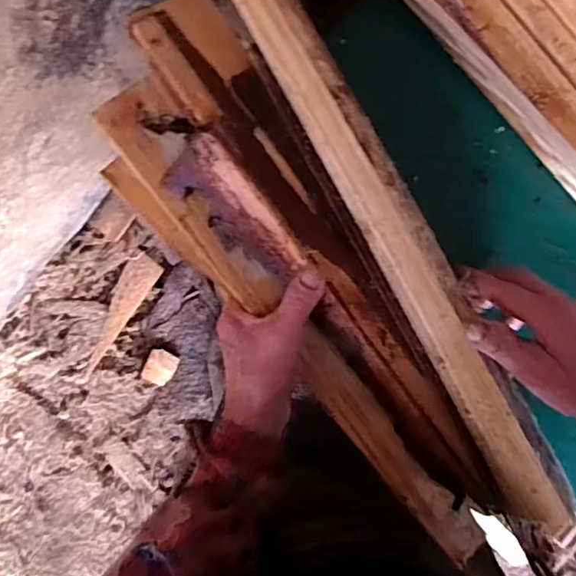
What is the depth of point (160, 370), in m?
1.294
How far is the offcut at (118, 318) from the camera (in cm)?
127.6
